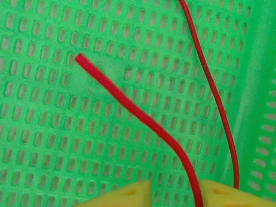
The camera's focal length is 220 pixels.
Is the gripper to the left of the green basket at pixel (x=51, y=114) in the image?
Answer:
no
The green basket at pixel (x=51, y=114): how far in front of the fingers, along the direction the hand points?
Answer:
1.6 in
